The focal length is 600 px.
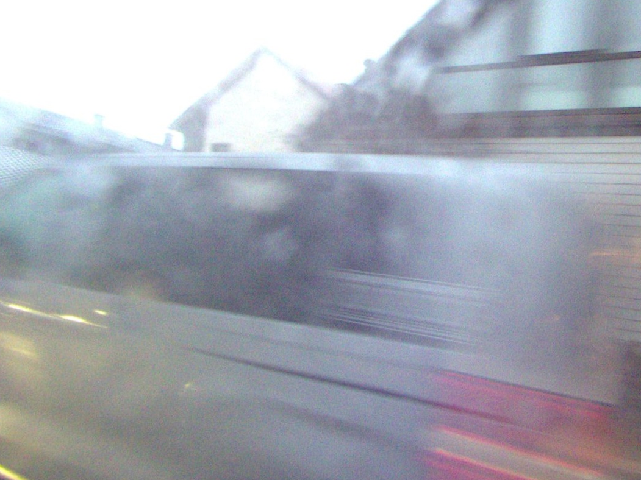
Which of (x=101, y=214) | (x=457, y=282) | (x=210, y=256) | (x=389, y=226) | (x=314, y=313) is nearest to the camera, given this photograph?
(x=457, y=282)

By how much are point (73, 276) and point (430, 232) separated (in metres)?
1.73

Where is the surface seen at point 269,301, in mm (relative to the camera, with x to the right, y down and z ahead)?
(-166, 205, 2089)

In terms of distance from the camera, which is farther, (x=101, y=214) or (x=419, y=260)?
(x=101, y=214)

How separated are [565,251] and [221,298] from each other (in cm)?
116

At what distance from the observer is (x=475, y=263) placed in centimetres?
167

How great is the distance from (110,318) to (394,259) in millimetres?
1278

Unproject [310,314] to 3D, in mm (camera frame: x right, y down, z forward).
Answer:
(-29, 238, 2013)

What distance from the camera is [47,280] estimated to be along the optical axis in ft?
9.65

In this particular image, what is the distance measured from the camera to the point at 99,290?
2674 mm

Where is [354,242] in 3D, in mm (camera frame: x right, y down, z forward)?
(112, 8, 1958)

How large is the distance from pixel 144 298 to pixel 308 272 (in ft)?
2.66

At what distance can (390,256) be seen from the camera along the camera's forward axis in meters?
1.90

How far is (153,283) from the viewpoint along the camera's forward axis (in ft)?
7.20

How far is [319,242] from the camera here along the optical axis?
6.71 ft

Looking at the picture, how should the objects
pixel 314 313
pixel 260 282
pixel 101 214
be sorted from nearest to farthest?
pixel 314 313 → pixel 260 282 → pixel 101 214

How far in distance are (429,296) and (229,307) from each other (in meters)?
0.85

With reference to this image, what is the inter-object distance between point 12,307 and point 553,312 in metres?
2.60

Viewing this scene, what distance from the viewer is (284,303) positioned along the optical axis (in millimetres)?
1973

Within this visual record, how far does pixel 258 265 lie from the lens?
84.1 inches

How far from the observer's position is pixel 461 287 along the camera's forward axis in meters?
1.70

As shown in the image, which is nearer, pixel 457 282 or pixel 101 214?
pixel 457 282

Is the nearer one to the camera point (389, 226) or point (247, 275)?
point (389, 226)
